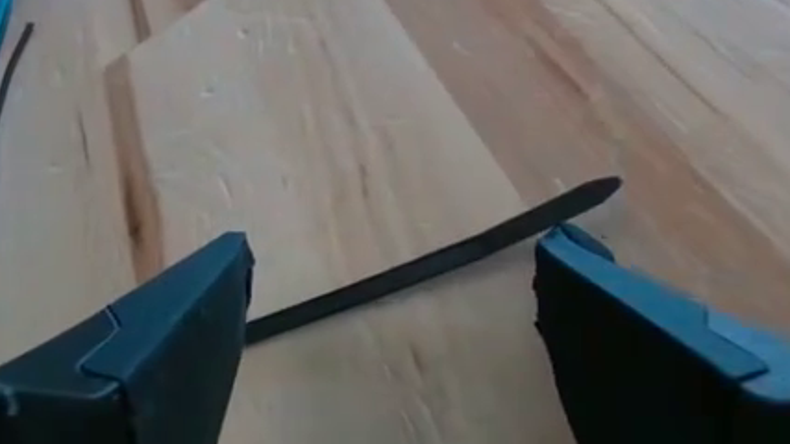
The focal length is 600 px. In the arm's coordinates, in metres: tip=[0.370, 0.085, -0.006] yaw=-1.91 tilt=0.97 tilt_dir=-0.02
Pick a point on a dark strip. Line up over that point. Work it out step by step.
Dark strip: at (587, 195)
Going straight down, the gripper lands at: (412, 280)
Offset right in the image ≈ 0.035 m
Offset up in the image ≈ 0.011 m
Image right, in the arm's axes = (cos(yaw), sin(yaw)) = (cos(-1.91), sin(-1.91)) = (-0.333, -0.943)
Image up, in the arm's axes = (-sin(yaw), cos(yaw)) = (0.943, -0.333)
Move = offset right × image right + offset up × image up = 0.035 × (-0.333, -0.943) + 0.011 × (0.943, -0.333) = (-0.001, -0.037) m
Goal = tip + move = (0.370, 0.085) + (-0.001, -0.037) = (0.369, 0.048) m
Length of the move = √((-0.001)² + (-0.037)²) = 0.037 m
Already lined up (within 0.02 m)? 0.037 ≥ 0.02, so no
